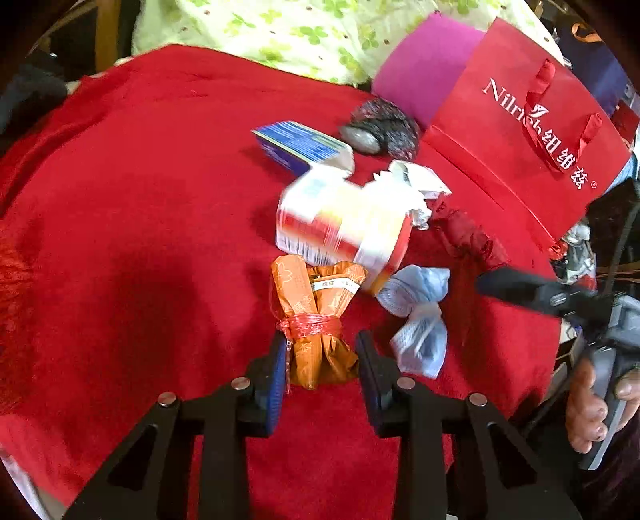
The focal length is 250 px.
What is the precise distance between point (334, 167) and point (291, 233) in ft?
0.292

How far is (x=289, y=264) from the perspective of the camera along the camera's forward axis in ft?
0.405

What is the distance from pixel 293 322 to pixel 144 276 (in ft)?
0.401

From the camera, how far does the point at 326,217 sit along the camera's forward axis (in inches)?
5.53

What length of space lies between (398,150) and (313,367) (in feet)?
0.889

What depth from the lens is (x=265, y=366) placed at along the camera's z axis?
0.281 ft

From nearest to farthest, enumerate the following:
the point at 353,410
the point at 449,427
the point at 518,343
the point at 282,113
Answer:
the point at 449,427 → the point at 353,410 → the point at 518,343 → the point at 282,113

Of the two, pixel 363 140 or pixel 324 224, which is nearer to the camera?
pixel 324 224

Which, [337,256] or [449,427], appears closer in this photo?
[449,427]

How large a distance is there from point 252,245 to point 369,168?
6.86 inches

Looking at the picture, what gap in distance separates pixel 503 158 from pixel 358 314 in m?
0.410

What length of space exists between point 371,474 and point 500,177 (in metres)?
0.484

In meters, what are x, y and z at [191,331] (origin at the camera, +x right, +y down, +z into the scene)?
(-0.082, 0.037, 0.139)

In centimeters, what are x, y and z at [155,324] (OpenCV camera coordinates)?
(-10.8, 3.3, 13.3)

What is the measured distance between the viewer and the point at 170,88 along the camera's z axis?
1.040 ft

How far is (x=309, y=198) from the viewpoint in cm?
14.1

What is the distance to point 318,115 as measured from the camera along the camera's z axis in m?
0.347

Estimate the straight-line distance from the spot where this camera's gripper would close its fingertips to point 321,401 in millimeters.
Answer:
43

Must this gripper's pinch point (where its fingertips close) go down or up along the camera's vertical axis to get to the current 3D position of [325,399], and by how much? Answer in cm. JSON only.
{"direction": "down", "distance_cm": 4.2}

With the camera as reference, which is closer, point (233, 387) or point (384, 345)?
point (233, 387)

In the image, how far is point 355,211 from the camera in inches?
5.67

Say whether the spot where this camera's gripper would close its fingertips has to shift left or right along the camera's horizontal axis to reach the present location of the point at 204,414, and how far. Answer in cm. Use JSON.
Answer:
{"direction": "left", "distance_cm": 3.7}

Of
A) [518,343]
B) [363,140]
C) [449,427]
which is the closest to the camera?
[449,427]

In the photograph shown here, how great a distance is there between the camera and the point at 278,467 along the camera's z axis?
10.8cm

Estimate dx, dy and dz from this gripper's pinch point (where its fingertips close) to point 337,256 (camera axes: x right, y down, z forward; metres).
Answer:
(0.011, -0.045, 0.021)

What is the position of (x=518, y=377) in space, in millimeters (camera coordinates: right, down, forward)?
(207, 108, 174)

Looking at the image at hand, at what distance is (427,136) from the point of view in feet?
1.230
